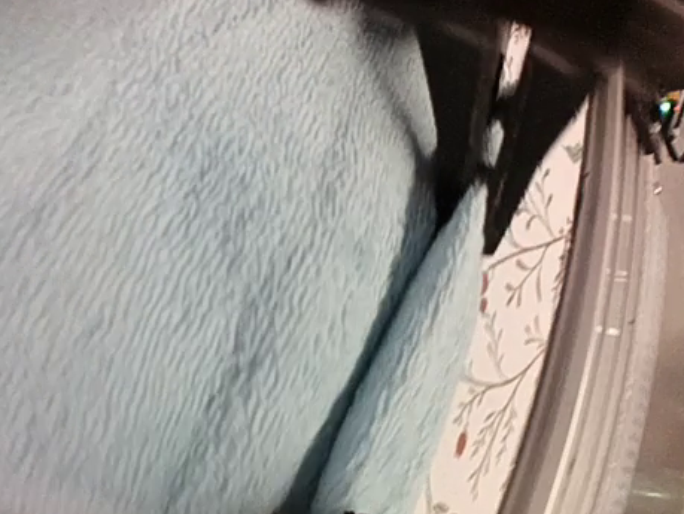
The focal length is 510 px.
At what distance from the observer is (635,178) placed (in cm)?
30.8

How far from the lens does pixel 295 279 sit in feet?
0.333

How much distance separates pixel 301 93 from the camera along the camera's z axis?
0.351 ft

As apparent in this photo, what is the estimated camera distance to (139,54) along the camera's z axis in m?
0.087

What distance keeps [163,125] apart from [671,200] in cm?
44.0

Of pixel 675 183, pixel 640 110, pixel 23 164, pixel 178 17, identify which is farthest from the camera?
pixel 675 183

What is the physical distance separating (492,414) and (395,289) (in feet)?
0.233

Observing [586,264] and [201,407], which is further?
[586,264]

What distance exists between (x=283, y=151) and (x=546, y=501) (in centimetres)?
19.1

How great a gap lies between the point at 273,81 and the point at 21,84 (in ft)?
0.167

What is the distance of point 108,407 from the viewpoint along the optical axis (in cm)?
7.3

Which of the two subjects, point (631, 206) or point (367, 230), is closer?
point (367, 230)

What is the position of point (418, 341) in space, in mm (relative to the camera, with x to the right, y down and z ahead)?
(18, 20, 116)

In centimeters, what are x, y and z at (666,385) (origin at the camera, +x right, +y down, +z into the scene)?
(26.7, 10.1, 34.9)

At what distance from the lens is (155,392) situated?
7.9cm

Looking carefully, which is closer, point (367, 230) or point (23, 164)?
point (23, 164)

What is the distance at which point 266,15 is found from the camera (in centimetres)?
10.3

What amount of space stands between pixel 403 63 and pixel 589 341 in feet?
0.562

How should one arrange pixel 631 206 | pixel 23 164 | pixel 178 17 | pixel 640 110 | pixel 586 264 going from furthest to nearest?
pixel 640 110 > pixel 631 206 > pixel 586 264 > pixel 178 17 > pixel 23 164

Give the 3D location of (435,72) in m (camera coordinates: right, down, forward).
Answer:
(0.021, -0.041, 0.107)

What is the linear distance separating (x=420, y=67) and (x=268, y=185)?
0.070 meters

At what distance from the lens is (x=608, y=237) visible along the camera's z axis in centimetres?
25.8

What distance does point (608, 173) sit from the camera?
0.906ft
